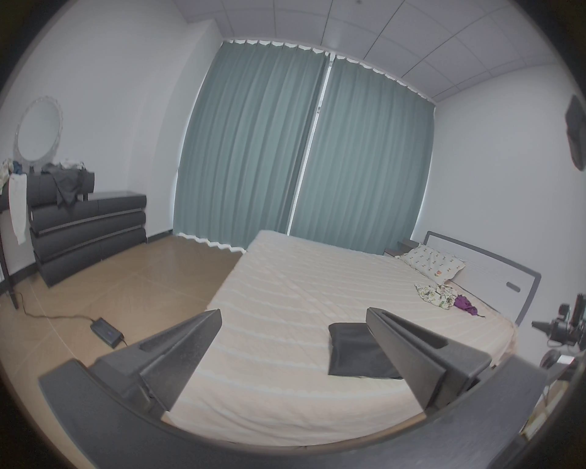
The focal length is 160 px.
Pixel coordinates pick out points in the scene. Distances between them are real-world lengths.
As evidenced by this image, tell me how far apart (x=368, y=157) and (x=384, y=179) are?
0.346 meters

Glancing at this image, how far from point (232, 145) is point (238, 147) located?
8.0 centimetres

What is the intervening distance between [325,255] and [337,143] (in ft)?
4.377

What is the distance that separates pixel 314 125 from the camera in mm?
1605

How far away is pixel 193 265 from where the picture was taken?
4.437 ft

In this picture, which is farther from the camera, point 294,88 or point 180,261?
point 294,88

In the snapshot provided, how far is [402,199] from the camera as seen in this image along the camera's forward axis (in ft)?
6.129

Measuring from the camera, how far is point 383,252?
207.0cm

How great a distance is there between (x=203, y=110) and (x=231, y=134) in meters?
0.548

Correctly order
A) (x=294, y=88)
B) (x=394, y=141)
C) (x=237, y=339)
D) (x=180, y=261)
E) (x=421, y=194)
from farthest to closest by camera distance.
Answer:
(x=421, y=194), (x=394, y=141), (x=294, y=88), (x=180, y=261), (x=237, y=339)

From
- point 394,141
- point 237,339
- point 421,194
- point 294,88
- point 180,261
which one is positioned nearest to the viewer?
point 237,339

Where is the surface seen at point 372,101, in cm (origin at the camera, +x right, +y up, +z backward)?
(104.5, 173.9, -153.8)

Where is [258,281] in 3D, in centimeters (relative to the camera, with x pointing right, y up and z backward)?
(-14.4, -19.9, -65.6)

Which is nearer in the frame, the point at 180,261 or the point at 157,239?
the point at 180,261

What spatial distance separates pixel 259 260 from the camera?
0.858 m

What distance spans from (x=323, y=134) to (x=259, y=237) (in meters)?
1.394

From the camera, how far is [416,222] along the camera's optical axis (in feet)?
6.365

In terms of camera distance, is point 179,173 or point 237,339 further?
point 179,173

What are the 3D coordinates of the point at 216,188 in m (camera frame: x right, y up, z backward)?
(-0.912, 0.559, -1.769)

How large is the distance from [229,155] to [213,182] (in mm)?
378

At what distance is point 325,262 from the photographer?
1.094 metres

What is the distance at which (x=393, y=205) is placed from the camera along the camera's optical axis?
6.188 ft

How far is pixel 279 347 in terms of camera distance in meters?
0.365
